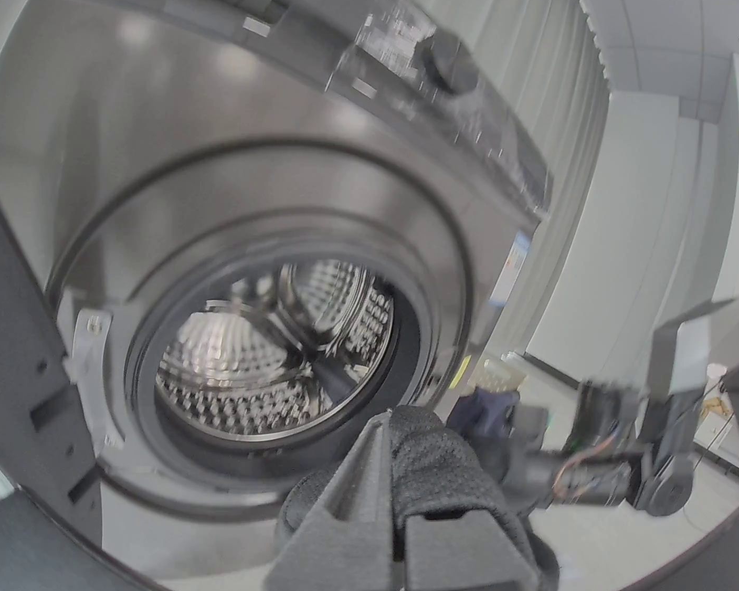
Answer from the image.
Relative to the camera, the point at x=279, y=325 sits at a depth of twenty-one inches.
When the point at x=526, y=148 and the point at x=213, y=131 are compared by distance to the camera, the closer is the point at x=213, y=131.
The point at x=626, y=190 lies at roughly sixty-three inches from the camera.
The image puts the point at x=348, y=97 at a depth of six inches.
A straight line from the point at x=213, y=131 to the point at x=348, y=97 would be three inches long.
The estimated depth of the point at x=310, y=86 from the camera is six inches.
Relative to the camera, the point at x=213, y=210 sits at a depth of six inches.
